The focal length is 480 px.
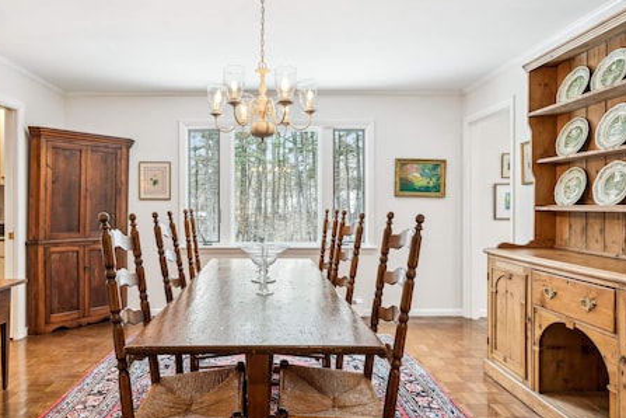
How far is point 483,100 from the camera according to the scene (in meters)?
4.80

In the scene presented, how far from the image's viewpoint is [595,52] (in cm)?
311

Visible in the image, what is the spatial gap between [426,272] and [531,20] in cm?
279

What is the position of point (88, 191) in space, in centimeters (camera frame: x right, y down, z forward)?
(-224, -18, 460)

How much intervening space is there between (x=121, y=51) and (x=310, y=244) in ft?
8.84

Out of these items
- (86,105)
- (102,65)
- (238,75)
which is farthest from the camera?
(86,105)

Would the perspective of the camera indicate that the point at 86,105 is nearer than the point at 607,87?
No

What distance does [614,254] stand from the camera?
9.66 ft

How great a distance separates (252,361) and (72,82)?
4114 mm

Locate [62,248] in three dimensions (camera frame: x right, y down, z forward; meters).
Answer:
(-2.38, 0.38, 4.37)

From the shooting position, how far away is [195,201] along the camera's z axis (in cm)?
519

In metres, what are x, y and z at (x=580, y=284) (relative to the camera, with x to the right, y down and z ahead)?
(1.33, 0.37, 2.53)

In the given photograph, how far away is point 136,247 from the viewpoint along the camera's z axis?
1.90 m

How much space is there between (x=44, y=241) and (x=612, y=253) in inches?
173

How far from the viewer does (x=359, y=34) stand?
3.44 meters

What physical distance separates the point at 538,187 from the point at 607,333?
1307 millimetres

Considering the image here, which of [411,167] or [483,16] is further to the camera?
[411,167]

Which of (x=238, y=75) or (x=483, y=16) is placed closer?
(x=238, y=75)

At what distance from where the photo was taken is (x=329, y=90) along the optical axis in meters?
5.13

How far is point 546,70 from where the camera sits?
342cm

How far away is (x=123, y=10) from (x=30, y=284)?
2.73m

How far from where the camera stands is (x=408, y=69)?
4.38 metres

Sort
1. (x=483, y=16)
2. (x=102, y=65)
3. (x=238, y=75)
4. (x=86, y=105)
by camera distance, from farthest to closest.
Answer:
(x=86, y=105) → (x=102, y=65) → (x=483, y=16) → (x=238, y=75)
